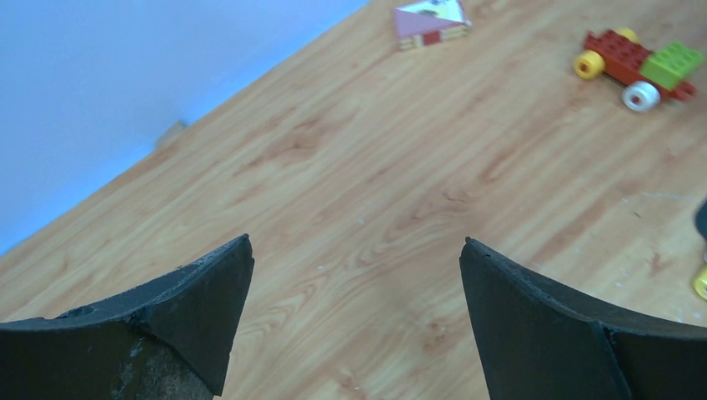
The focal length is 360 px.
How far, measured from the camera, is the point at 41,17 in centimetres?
36.3

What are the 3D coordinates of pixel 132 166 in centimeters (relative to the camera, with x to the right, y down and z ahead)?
(-32.6, -5.3, 51.4)

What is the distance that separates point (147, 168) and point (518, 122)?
48.9cm

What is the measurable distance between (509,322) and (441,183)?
29.1 centimetres

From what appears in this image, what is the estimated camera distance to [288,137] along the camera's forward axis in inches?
18.39

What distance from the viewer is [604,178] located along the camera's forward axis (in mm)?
346

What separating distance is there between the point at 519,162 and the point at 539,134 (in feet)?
0.137

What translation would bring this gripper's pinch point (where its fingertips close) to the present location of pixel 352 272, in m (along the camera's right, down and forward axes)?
(-0.006, 0.053, 0.215)

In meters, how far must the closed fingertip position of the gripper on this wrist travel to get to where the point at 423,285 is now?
0.211

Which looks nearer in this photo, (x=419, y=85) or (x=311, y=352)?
(x=311, y=352)

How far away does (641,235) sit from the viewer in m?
0.316

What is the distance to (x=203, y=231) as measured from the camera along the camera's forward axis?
17.02 inches

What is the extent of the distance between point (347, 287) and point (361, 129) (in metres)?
0.194

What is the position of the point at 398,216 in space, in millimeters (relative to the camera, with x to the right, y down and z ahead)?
(41, 14, 380)

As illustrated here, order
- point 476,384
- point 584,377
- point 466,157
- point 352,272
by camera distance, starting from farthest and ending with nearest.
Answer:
1. point 466,157
2. point 352,272
3. point 476,384
4. point 584,377

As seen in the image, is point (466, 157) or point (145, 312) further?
point (466, 157)

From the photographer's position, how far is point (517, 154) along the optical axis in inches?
14.95

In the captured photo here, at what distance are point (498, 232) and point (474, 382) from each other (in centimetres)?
13.6

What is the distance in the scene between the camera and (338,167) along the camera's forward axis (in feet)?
1.401

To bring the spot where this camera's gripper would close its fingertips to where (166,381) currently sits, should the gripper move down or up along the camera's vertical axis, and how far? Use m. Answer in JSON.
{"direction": "down", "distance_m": 0.023}

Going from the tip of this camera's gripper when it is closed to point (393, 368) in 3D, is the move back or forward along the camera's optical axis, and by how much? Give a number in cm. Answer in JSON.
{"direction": "forward", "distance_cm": 16.6}

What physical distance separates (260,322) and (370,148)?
0.227 metres

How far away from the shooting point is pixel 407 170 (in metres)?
0.403

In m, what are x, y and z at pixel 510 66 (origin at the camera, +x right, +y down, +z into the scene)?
(0.183, -0.166, 0.435)

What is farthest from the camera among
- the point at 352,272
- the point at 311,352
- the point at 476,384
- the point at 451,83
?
the point at 451,83

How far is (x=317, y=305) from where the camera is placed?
1.174ft
